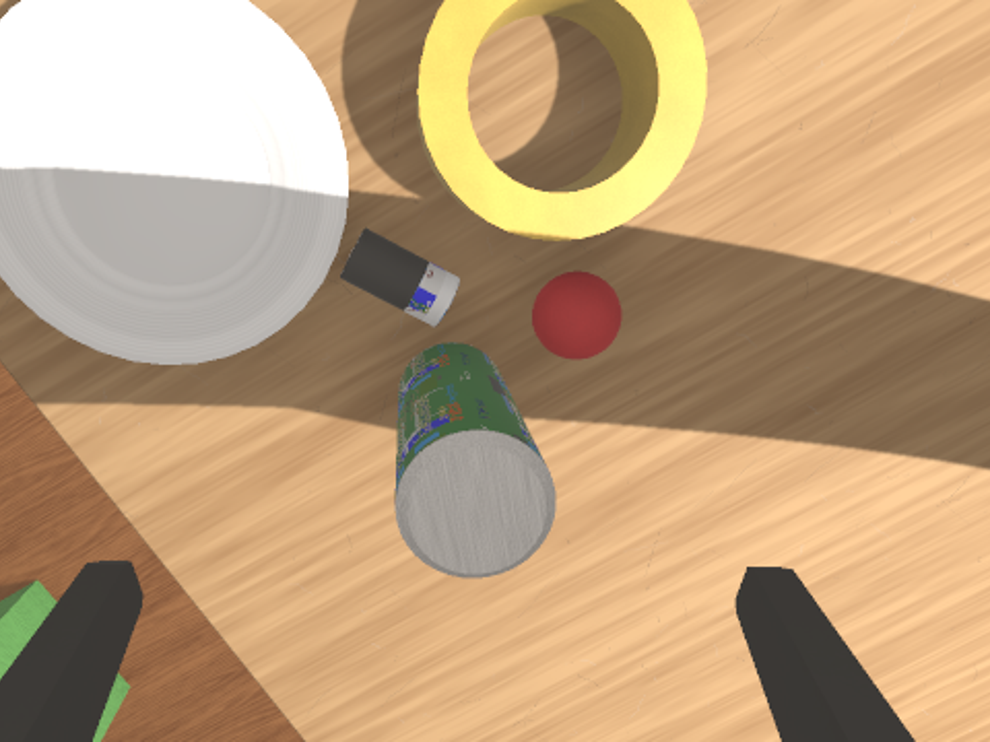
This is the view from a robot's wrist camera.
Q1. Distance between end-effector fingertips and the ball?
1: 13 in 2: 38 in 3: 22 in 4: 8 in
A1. 4: 8 in

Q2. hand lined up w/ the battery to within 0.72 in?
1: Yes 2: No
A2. 2: No

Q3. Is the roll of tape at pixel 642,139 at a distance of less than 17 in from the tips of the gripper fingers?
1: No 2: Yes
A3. 2: Yes

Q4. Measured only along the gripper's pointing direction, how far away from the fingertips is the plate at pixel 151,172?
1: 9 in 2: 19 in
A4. 1: 9 in

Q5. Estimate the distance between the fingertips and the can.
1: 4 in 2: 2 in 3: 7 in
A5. 1: 4 in

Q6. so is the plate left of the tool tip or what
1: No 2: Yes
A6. 2: Yes

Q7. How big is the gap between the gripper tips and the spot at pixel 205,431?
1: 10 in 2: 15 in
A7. 1: 10 in

